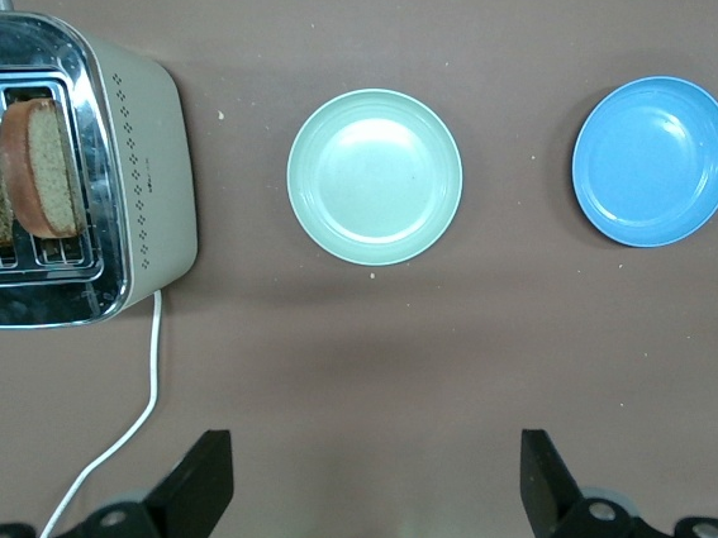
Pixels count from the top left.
Which way should the gripper move sideways to line up with the bread slice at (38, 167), left or right?
A. right
B. left
Answer: B
Versus the mint-green plate at (375, 161), is the bread slice further right or further left in the image?
A. right
B. left
Answer: B
which direction in depth does the bread slice travel to get to the mint-green plate at (375, 161): farther from the camera or closer to it?
A. closer
B. farther
Answer: B
Quick question: up or down in the image to get the gripper closer to the mint-green plate at (375, 161)?
A. down
B. up
Answer: B
Relative to the mint-green plate at (375, 161), is the toaster on the left or the right in the image?
A. left
B. right
Answer: A
